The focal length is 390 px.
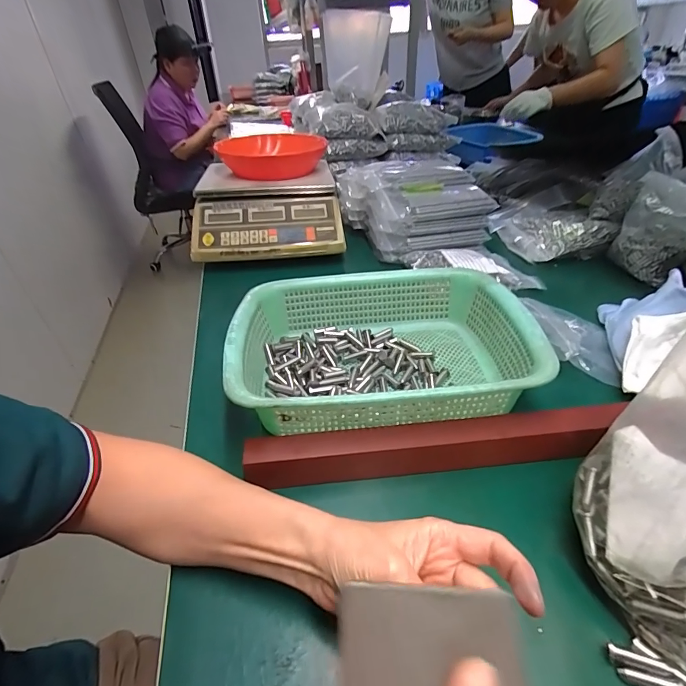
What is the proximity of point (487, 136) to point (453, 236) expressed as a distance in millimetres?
802

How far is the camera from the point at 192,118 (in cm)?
174.5

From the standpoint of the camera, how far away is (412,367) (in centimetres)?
45.1

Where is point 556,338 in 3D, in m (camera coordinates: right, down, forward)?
(0.240, -0.006, 0.441)

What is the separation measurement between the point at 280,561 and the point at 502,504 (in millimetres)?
188

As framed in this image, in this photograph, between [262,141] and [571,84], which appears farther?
[571,84]

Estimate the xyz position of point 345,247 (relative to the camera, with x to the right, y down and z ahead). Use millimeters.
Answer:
(3, -163, 671)

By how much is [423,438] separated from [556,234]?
20.38 inches

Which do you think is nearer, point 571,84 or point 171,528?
point 171,528

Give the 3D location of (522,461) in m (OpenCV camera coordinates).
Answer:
(0.161, 0.107, 0.352)

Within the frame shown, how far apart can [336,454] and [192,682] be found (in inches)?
6.45

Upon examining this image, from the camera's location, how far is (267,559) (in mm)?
251

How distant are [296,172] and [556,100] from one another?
101.2 cm

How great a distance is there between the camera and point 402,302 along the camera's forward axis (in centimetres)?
49.8

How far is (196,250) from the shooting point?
24.82 inches

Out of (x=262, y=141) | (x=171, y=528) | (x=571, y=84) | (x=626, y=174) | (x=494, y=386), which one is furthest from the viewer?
(x=571, y=84)

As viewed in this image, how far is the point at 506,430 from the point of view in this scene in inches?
13.21

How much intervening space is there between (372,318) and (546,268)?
361 millimetres

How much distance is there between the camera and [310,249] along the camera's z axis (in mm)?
659

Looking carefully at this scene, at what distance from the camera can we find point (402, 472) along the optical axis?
34.5cm

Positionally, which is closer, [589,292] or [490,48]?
[589,292]

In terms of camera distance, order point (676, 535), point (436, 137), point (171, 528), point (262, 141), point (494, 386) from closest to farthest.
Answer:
point (676, 535), point (171, 528), point (494, 386), point (262, 141), point (436, 137)

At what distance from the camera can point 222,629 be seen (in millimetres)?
254
